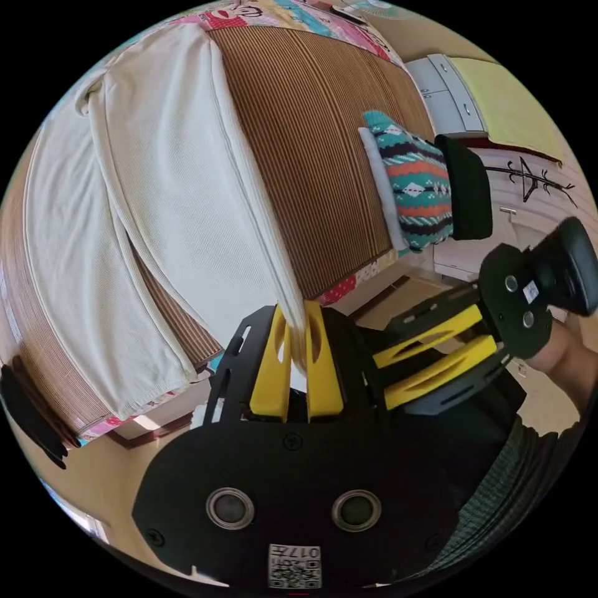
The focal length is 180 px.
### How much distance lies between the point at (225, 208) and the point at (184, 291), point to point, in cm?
In the real scene, the point at (225, 208) and the point at (184, 291) are separated by 14.2 cm, point to point.

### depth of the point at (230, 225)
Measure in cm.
From the viewpoint of this photo, the point at (230, 225) is 22.8 cm away.

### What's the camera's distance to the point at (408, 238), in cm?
As far as I can tell, the point at (408, 238) is 36.8 cm from the camera.

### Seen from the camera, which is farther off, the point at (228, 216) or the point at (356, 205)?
Depth comparison of the point at (228, 216) and the point at (356, 205): the farther is the point at (356, 205).

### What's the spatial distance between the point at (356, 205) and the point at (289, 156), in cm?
The vector from the point at (356, 205) to the point at (289, 156) has a length of 19.0 cm.

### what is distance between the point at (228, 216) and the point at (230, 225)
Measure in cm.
The straight-line distance between the point at (228, 216) and the point at (230, 225) is 1.4 cm.

